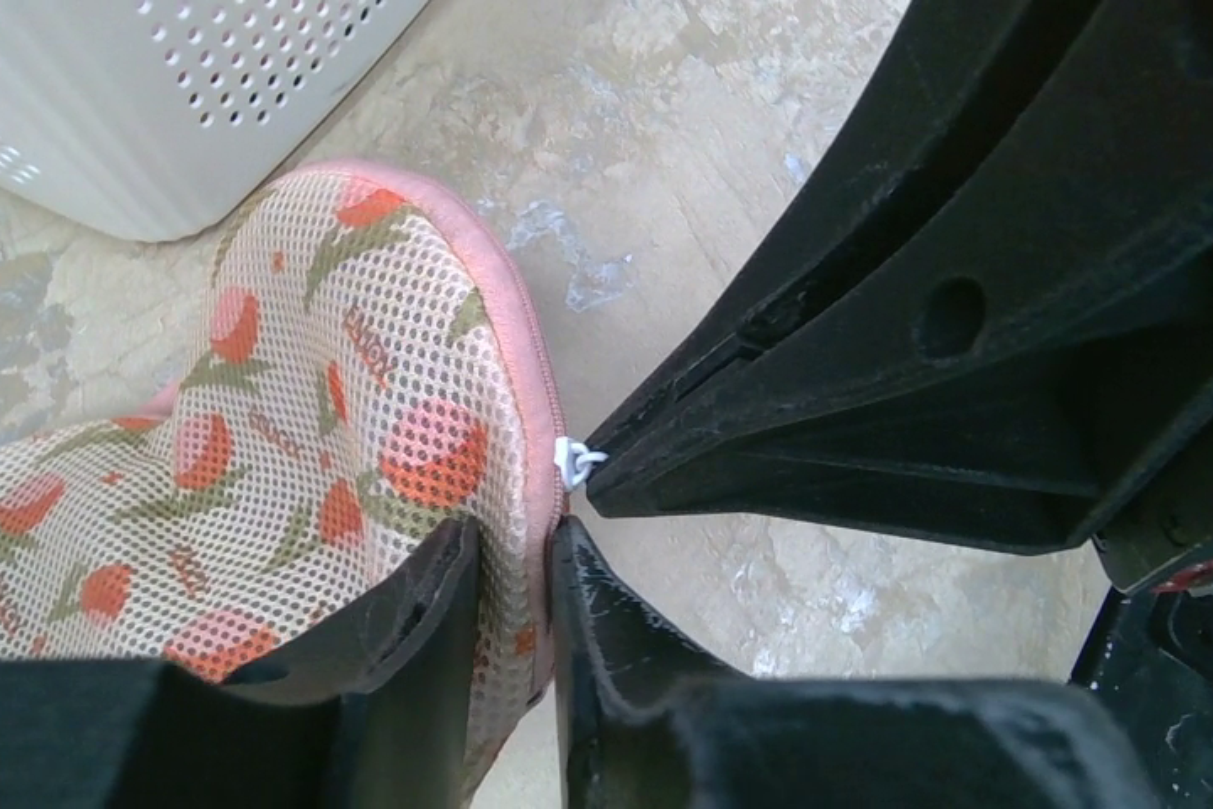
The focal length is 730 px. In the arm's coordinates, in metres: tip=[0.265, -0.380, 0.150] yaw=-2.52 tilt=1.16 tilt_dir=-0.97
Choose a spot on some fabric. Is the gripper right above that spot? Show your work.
Fabric: pixel (170, 531)
Spot straight below the gripper: (515, 529)
Offset right in the picture: about -0.106 m
Offset up in the picture: about 0.011 m
Picture right, in the arm's axes = (cos(yaw), sin(yaw)) = (cos(-2.52), sin(-2.52)) = (-0.813, -0.582)
Picture up, in the arm's axes = (-sin(yaw), cos(yaw)) = (0.582, -0.813)
Move = offset right * picture right + offset up * picture up = -0.106 * (-0.813, -0.582) + 0.011 * (0.582, -0.813) = (0.093, 0.053) m
New position = tip + move = (0.265, -0.380) + (0.093, 0.053) = (0.358, -0.327) m
Length of the move = sqrt(0.093^2 + 0.053^2) = 0.107 m
Lined up (within 0.02 m)? 0.107 >= 0.02, so no
